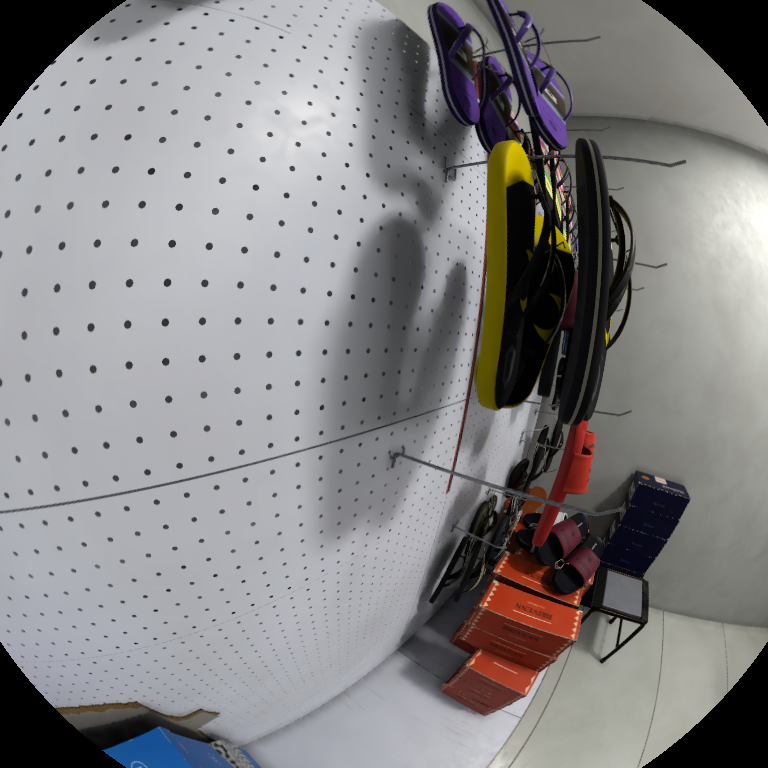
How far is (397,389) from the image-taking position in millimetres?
320

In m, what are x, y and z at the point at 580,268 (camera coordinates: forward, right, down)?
(0.185, 0.170, -0.100)

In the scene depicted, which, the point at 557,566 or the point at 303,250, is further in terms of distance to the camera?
the point at 557,566

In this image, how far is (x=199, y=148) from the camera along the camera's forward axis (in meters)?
0.11

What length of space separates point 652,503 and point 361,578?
1.25 m

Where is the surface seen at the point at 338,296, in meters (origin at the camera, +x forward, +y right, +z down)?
(0.230, -0.039, -0.075)

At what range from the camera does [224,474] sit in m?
0.18

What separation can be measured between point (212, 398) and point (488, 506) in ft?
2.74

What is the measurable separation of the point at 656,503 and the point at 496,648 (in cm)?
90.7

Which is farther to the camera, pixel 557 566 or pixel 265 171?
pixel 557 566

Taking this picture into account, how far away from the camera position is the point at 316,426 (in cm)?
24.5

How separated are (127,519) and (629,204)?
1.74 metres

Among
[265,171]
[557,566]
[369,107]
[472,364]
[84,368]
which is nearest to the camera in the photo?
[84,368]

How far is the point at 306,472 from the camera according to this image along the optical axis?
247 millimetres

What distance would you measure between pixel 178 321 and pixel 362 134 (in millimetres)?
234

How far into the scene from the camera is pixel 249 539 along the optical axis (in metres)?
0.21

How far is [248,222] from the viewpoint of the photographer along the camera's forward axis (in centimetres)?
15.5

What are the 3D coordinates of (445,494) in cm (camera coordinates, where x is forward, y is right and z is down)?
(51.7, 12.3, 22.0)

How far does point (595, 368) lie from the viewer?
0.482 ft

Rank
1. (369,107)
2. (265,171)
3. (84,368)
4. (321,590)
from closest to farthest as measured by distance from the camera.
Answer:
1. (84,368)
2. (265,171)
3. (369,107)
4. (321,590)

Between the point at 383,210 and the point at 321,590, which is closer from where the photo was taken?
the point at 383,210

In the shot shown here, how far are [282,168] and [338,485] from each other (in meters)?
0.30

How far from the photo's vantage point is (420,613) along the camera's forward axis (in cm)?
71.9
